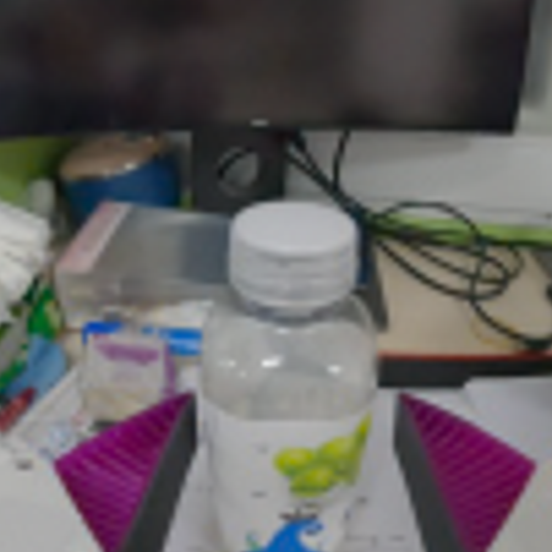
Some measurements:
Need the camera-distance difference: pixel (x=150, y=57) minus the white cap at (x=297, y=248). (Unit: metres) A rough figure will do. Tell me briefly. -> 0.20 m more distance.
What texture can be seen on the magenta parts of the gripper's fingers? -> They have a ridged texture of fine lines.
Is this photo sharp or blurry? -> Blurry
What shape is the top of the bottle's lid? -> The top of the lid is round.
I need the actual distance from the white cap at (x=297, y=248) to pixel (x=221, y=73), not the on-screen one. (Unit: metres) A rough figure will do. Tell me briefly. -> roughly 0.28 m
